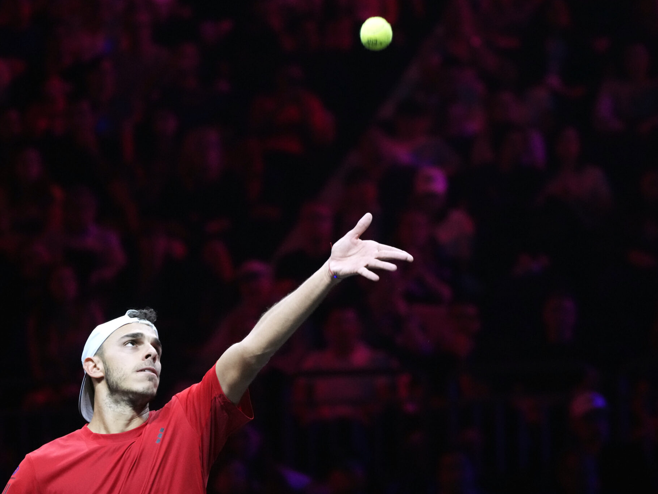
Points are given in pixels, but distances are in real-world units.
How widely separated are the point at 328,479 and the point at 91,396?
236 inches

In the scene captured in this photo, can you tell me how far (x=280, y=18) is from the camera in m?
21.4

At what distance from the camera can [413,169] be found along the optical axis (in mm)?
18353

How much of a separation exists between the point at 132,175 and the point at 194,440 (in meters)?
11.2

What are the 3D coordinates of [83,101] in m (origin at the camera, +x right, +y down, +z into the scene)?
(-2.19, -1.30, 20.02)

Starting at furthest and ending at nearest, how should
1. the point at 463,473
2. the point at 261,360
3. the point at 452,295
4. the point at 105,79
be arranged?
the point at 105,79 → the point at 452,295 → the point at 463,473 → the point at 261,360

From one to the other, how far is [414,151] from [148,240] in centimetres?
249

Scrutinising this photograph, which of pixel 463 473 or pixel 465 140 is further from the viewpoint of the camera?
pixel 465 140

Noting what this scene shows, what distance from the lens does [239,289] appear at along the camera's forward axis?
1715cm

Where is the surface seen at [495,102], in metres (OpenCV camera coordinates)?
(1.40, -1.22, 18.88)

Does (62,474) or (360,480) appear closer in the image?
(62,474)

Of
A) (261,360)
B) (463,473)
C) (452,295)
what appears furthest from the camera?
(452,295)

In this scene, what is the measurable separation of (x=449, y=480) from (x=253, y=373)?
19.8ft

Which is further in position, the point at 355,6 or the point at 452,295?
the point at 355,6

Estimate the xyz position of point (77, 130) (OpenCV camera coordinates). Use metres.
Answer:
(-2.19, -1.01, 19.51)

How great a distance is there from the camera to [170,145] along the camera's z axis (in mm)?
19630

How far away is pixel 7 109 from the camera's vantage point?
20.3 m

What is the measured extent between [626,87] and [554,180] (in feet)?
5.71

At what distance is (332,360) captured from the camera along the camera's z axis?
16097 mm

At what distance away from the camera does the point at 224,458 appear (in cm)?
1532

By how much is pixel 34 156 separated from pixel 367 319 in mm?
3426

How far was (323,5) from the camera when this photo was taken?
70.9 feet

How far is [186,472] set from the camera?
8366 millimetres
